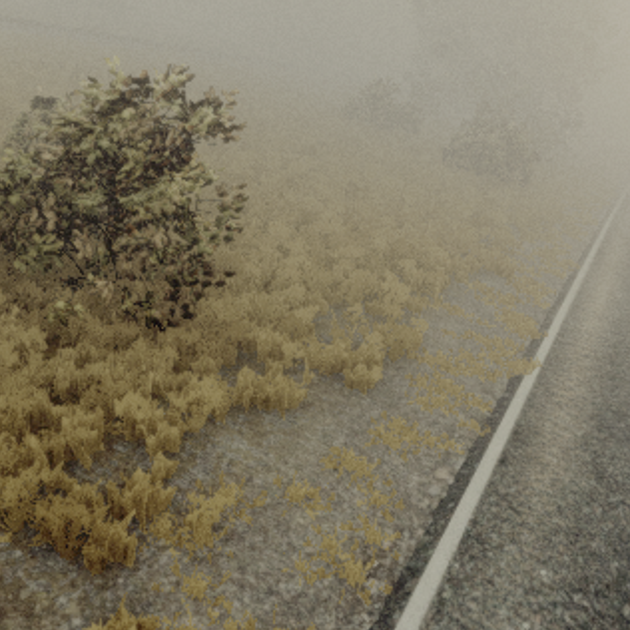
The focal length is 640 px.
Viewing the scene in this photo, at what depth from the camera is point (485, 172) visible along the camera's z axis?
96.5 feet

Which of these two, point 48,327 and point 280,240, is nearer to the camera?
point 48,327

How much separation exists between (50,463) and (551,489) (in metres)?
5.79

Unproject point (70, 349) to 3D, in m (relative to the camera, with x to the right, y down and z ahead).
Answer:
(-3.17, 0.40, 8.31)

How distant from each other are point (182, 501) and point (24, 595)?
169 centimetres

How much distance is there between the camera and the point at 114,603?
5.49m

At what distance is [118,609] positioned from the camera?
17.4 ft

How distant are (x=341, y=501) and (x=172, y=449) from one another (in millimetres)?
1937

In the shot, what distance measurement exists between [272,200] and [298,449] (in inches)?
403

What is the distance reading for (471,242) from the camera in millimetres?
17229

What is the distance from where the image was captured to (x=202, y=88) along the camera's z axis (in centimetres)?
3373

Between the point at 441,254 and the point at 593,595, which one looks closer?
the point at 593,595

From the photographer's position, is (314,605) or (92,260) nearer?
(314,605)

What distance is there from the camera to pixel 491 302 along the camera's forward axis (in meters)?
14.4

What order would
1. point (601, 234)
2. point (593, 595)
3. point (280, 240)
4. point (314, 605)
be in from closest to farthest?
point (314, 605) < point (593, 595) < point (280, 240) < point (601, 234)

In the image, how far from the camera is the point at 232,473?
723 cm

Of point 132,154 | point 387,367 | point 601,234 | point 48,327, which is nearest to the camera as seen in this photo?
point 132,154

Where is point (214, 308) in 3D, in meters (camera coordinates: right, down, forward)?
(-1.57, -0.17, 9.90)

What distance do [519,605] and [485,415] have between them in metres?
3.68

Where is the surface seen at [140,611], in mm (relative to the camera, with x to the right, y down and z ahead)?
(-1420, 2333, 5495)

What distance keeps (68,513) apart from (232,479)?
5.81 feet

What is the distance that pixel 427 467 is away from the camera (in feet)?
27.3
